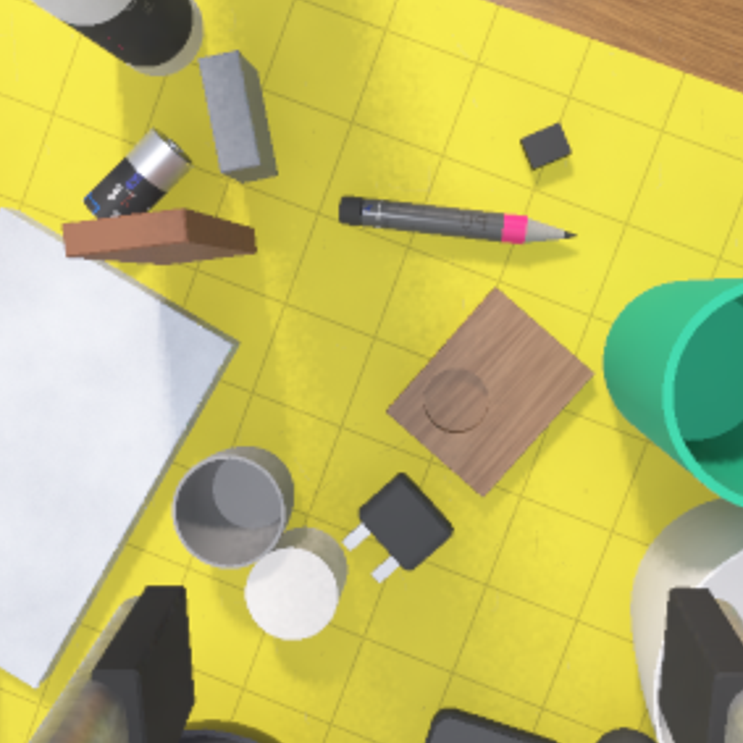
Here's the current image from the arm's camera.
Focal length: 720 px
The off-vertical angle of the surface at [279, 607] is 90 degrees.
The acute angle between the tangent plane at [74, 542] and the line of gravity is 90 degrees.
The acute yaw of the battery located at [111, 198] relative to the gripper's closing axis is 45 degrees.
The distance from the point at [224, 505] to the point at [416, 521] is 10.2 cm.
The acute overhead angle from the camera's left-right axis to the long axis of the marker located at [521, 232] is 6 degrees.
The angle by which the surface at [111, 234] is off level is 1 degree.
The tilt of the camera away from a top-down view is 10 degrees.
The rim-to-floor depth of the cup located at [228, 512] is 3.8 cm.
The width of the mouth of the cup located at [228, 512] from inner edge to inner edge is 5.0 cm.
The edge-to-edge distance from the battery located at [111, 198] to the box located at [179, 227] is 1.1 cm.
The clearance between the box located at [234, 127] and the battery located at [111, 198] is 2.0 cm.
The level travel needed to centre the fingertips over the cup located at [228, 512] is 11.0 cm.
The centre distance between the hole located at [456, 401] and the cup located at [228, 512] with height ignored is 11.7 cm.
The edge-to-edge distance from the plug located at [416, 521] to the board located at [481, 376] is 1.8 cm.
